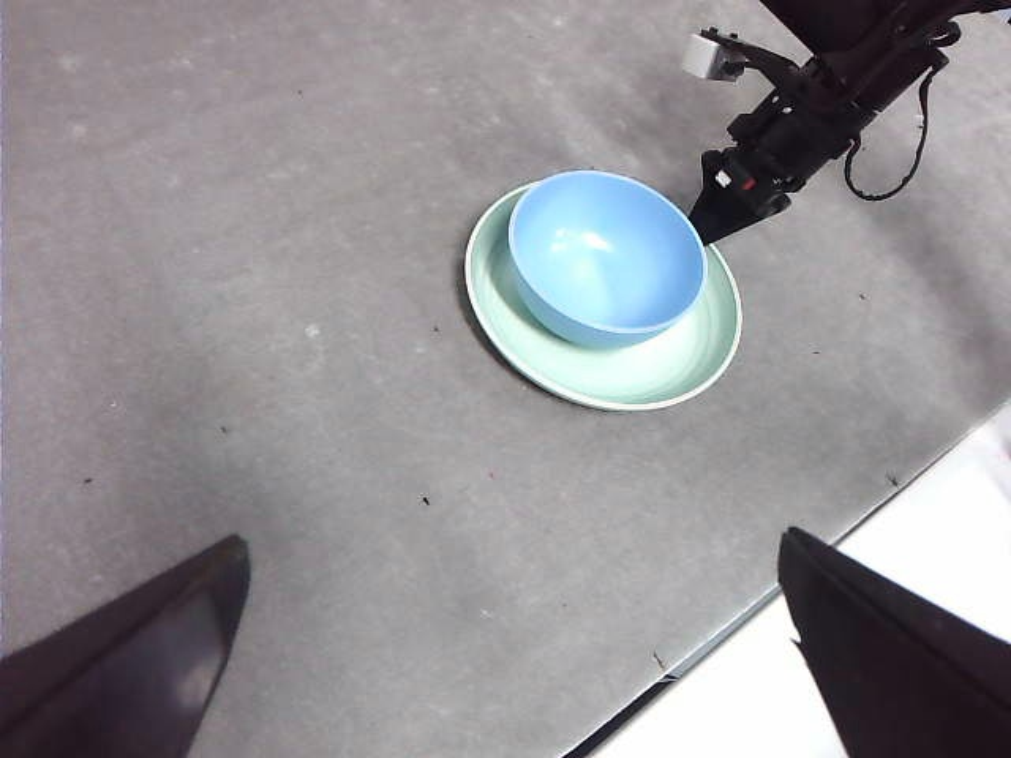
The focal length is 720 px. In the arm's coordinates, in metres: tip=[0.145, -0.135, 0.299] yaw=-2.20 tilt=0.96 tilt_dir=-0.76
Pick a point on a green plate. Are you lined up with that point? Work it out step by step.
Green plate: at (665, 370)
Spot straight below the gripper: (421, 755)
Gap right in the image ≈ 0.153 m
Gap up in the image ≈ 0.240 m
Image right, in the arm's axes = (cos(yaw), sin(yaw)) = (cos(-2.20), sin(-2.20)) = (-0.589, -0.808)
Image up, in the arm's axes = (-sin(yaw), cos(yaw)) = (0.808, -0.589)
Move = gap right × image right + gap up × image up = 0.153 × (-0.589, -0.808) + 0.240 × (0.808, -0.589) = (0.104, -0.265) m
Goal = tip + move = (0.145, -0.135) + (0.104, -0.265) = (0.249, -0.400) m
Distance to move = √(0.104² + (-0.265)²) = 0.285 m
Lined up (within 0.02 m)? 0.285 ≥ 0.02, so no
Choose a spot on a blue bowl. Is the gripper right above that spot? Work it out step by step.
Blue bowl: at (608, 259)
Spot straight below the gripper: (421, 755)
Gap right in the image ≈ 0.115 m
Gap up in the image ≈ 0.326 m
Image right, in the arm's axes = (cos(yaw), sin(yaw)) = (cos(-2.20), sin(-2.20)) = (-0.589, -0.808)
Image up, in the arm's axes = (-sin(yaw), cos(yaw)) = (0.808, -0.589)
Move = gap right × image right + gap up × image up = 0.115 × (-0.589, -0.808) + 0.326 × (0.808, -0.589) = (0.196, -0.285) m
Goal = tip + move = (0.145, -0.135) + (0.196, -0.285) = (0.341, -0.420) m
Distance to move = √(0.196² + (-0.285)²) = 0.346 m
Lined up (within 0.02 m)? 0.346 ≥ 0.02, so no
